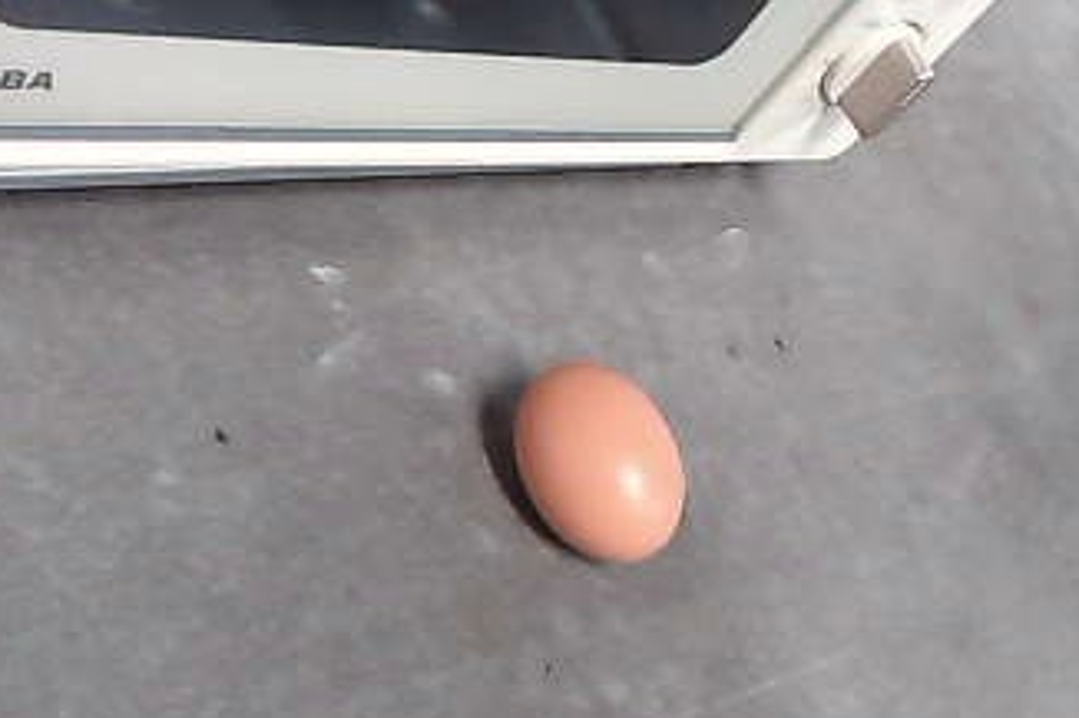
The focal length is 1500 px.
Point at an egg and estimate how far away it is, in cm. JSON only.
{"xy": [600, 464], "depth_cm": 40.4}
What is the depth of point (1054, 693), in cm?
51.5
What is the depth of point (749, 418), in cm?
49.8
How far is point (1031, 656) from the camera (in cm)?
51.7
